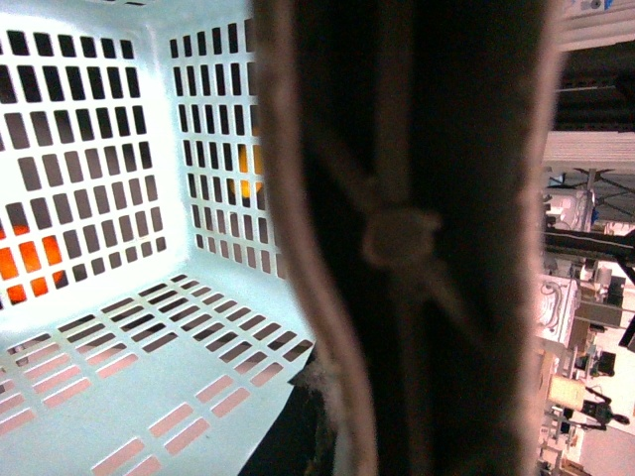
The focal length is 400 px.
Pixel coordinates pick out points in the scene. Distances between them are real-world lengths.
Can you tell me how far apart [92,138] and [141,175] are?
4.5cm

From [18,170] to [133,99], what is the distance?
0.296 ft

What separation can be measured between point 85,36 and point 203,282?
0.617ft

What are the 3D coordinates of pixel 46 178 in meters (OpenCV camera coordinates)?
(-0.176, -0.042, 0.255)

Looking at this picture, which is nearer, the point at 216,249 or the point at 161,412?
the point at 161,412

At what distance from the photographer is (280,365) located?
24.4cm

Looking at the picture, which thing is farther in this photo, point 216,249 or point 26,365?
point 216,249

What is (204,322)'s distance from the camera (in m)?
0.28

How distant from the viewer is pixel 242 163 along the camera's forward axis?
282 millimetres

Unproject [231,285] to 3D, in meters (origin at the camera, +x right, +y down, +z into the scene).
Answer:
(-0.068, 0.034, 0.316)

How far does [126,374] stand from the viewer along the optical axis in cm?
23.8

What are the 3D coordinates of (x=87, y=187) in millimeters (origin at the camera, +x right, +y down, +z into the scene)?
(-162, -39, 277)

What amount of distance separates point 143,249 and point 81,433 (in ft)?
0.51

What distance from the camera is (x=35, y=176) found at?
0.25 meters

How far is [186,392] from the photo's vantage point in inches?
8.90

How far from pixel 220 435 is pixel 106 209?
0.617 feet

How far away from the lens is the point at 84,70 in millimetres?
256

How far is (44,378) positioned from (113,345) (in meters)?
0.04

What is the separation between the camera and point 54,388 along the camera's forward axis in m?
0.23

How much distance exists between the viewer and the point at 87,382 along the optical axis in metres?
0.23
